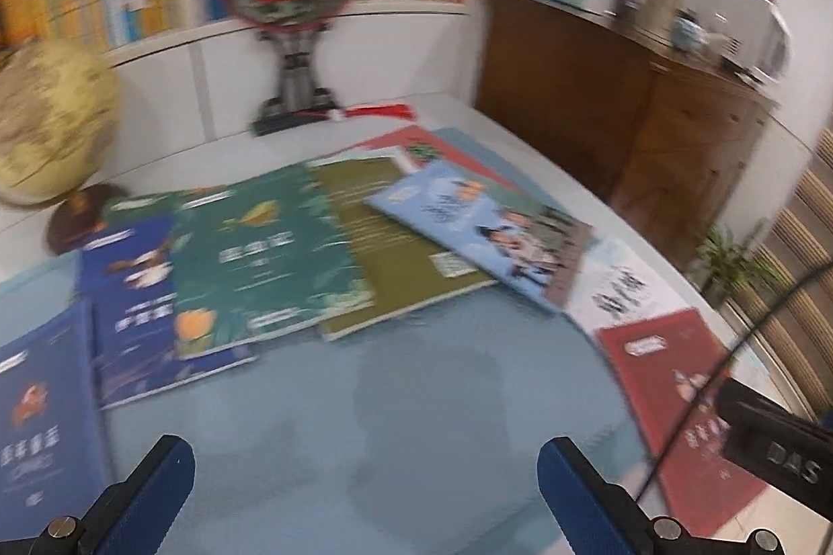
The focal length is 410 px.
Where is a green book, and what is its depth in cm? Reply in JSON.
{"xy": [264, 262], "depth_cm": 37.3}
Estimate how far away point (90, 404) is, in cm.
28.1
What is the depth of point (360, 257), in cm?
37.8
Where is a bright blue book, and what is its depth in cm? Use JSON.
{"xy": [533, 252], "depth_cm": 39.9}
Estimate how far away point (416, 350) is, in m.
0.339
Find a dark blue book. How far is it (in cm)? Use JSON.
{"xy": [40, 455], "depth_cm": 25.3}
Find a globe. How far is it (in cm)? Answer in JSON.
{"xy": [44, 110], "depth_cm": 27.1}
